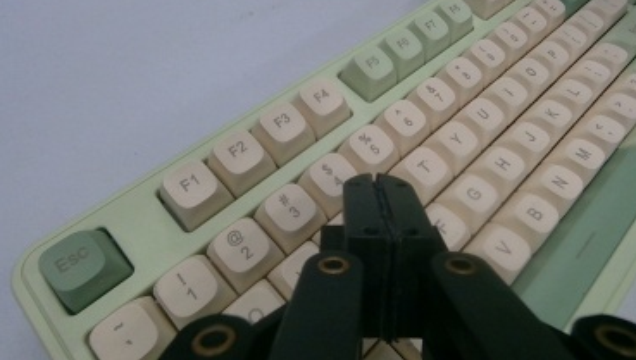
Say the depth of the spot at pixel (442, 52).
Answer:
Approximately 6.7 inches.
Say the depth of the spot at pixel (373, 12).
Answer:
Approximately 9.2 inches.
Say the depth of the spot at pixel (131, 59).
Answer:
Approximately 8.2 inches.
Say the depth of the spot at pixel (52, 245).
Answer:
Approximately 4.6 inches.
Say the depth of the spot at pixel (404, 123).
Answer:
Approximately 5.5 inches.
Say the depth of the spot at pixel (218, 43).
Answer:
Approximately 8.5 inches.
